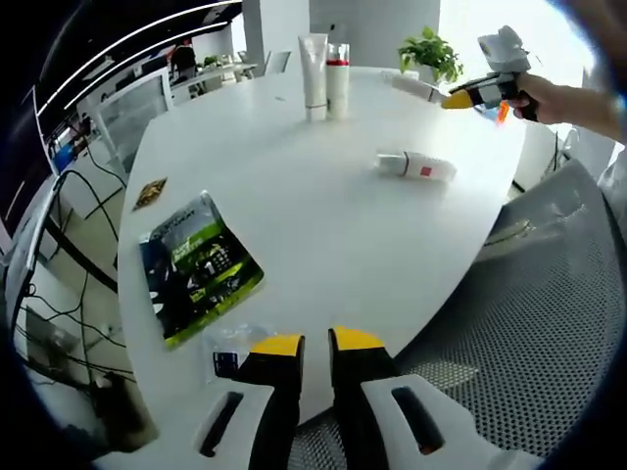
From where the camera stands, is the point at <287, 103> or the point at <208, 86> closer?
The point at <287, 103>
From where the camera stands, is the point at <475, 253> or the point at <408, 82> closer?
The point at <475, 253>
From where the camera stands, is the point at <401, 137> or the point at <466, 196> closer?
The point at <466, 196>
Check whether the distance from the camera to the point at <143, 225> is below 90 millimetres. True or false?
False
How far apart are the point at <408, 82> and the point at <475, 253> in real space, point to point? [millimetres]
Approx. 249 millimetres
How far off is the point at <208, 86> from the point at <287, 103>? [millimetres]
Approx. 4273 millimetres
